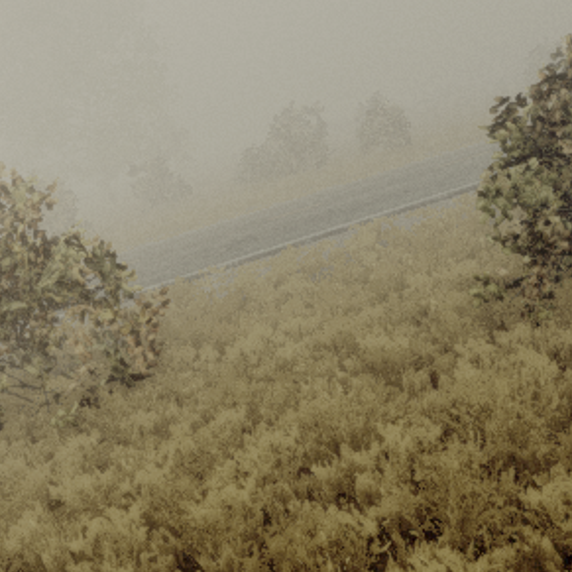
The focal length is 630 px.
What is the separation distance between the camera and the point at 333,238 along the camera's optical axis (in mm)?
15611

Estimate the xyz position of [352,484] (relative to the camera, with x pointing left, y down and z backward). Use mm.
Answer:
(-600, 1829, -5805)

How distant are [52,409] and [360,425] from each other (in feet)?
15.0

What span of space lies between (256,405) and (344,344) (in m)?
1.93

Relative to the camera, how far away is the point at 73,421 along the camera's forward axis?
7.68 m

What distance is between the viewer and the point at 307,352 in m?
8.42

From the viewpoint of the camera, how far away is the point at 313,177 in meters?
27.7

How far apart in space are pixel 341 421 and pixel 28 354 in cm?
596

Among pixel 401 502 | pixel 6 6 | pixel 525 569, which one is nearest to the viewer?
pixel 525 569

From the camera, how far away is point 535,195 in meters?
7.44

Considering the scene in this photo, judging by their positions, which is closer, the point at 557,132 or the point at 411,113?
the point at 557,132

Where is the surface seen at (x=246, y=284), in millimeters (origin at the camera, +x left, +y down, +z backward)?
(757, -33, -11634)

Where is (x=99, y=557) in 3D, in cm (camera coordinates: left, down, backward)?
(174, 252, -570)

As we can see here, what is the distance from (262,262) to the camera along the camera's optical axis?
14.7 m

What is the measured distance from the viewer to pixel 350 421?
6.21 metres

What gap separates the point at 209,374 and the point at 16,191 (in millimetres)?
3751

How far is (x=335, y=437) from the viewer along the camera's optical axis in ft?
20.6

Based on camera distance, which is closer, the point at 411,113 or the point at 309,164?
the point at 309,164

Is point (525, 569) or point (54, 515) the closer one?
point (525, 569)

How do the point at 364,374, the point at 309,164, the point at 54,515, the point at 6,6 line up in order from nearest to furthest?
the point at 54,515, the point at 364,374, the point at 309,164, the point at 6,6

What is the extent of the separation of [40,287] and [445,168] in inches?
597
